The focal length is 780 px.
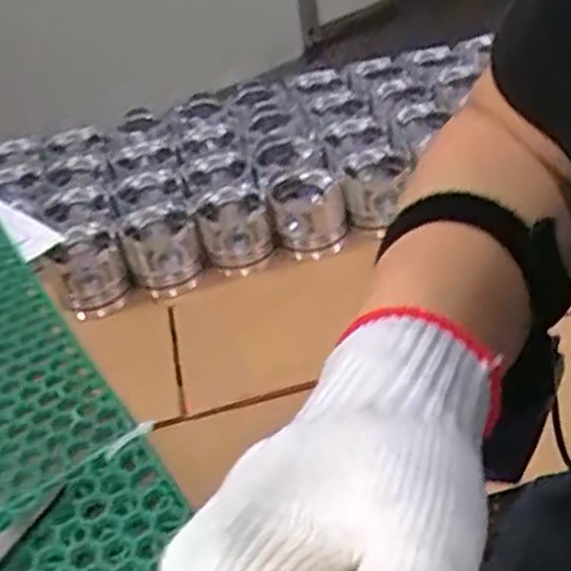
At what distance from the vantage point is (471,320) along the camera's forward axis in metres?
0.277

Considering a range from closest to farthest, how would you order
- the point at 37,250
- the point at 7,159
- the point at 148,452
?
1. the point at 148,452
2. the point at 37,250
3. the point at 7,159

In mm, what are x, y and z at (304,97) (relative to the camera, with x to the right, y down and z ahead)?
(29, -281, 1169)

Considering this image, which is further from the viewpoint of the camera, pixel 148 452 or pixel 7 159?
pixel 7 159

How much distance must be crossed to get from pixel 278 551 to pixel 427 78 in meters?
1.099

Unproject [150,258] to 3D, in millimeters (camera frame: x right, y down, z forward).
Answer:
(-165, -33, 963)

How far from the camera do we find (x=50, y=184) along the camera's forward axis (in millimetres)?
1129

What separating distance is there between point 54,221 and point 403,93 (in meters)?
0.533

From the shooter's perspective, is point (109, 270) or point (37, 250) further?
point (109, 270)

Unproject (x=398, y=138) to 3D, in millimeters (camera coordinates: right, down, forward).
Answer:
(152, -198, 1039)

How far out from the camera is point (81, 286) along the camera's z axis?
0.948 m

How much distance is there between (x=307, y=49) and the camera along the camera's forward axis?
2.148 meters

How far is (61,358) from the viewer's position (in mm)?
384

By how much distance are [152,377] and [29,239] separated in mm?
569

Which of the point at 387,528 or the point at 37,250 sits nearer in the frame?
the point at 387,528

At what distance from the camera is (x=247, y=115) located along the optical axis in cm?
117.0

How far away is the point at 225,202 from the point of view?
1.015m

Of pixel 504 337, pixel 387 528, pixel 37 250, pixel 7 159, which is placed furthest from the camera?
pixel 7 159

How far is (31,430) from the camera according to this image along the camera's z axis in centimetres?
34.5

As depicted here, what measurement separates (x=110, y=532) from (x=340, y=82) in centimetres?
100.5

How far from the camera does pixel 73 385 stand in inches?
14.36

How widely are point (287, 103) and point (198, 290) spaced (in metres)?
0.347
